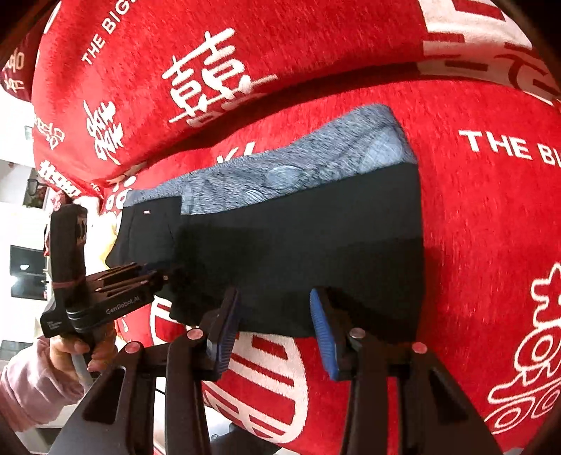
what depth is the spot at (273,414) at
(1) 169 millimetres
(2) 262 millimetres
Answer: (1) 169 millimetres
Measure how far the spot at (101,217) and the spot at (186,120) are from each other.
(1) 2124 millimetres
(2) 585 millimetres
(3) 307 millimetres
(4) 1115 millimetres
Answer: (2) 585 millimetres
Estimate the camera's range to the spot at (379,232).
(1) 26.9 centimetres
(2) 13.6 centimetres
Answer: (2) 13.6 centimetres
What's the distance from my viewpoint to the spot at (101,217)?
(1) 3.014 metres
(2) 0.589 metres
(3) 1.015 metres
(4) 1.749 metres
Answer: (2) 0.589 metres
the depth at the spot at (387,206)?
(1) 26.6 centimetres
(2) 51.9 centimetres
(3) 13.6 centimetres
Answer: (3) 13.6 centimetres
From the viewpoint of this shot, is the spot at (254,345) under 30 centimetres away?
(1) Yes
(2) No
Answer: (1) Yes
